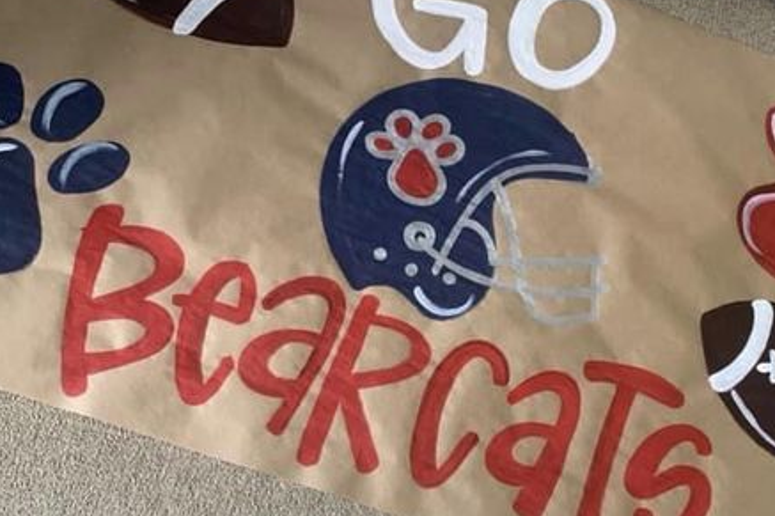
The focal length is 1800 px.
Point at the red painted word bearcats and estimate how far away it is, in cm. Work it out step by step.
Position in the image: (353, 382)
Edges: (71, 286), (710, 488)
Size in the image = sqrt((710 - 71)**2 + (488 - 286)**2) = 670 px
Actual size ~ 95.9 cm
Depth = focal length * actual size / size in the image = 1800 * 95.9 / 670 = 257.6 cm
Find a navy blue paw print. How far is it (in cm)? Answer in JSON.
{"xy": [2, 169], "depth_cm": 257.6}
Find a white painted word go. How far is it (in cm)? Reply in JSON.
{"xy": [477, 18], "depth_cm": 282.0}
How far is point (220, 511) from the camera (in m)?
2.513
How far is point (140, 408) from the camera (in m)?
2.516
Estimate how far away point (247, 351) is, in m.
2.557
